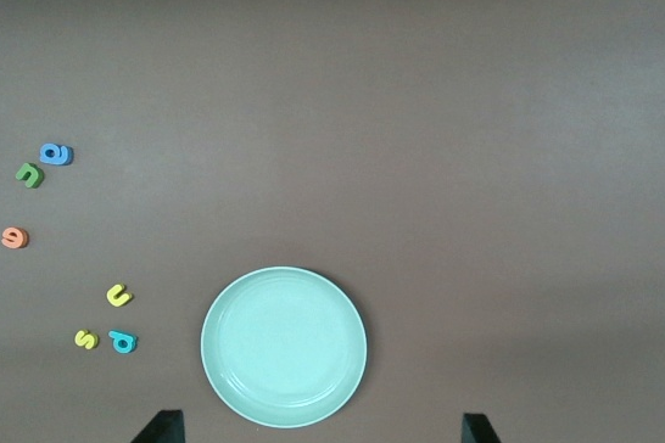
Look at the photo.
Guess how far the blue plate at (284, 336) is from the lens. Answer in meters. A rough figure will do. Measured from the camera, the blue plate at (284, 336) is 0.58 metres away.
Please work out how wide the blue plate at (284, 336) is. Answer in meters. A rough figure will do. The estimated width of the blue plate at (284, 336) is 0.20 metres.
